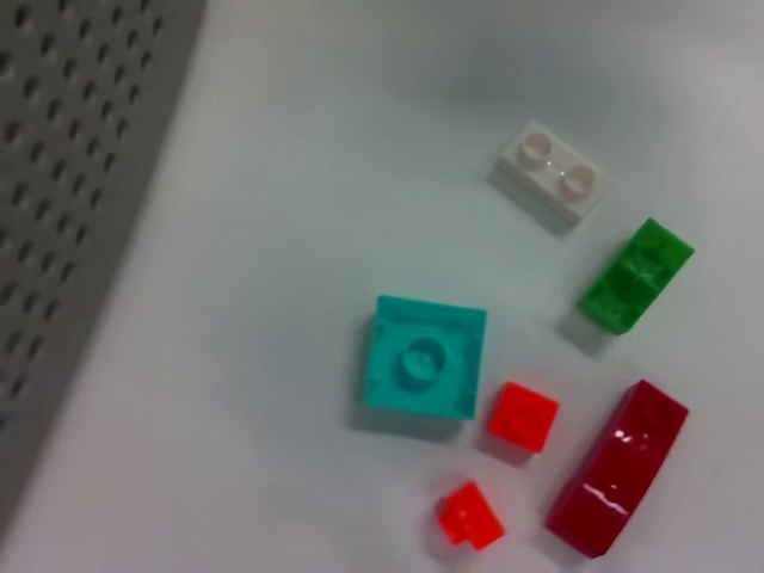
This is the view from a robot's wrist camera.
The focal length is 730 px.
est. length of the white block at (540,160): 3.1 cm
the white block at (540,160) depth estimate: 21.9 cm
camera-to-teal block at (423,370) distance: 20.8 cm
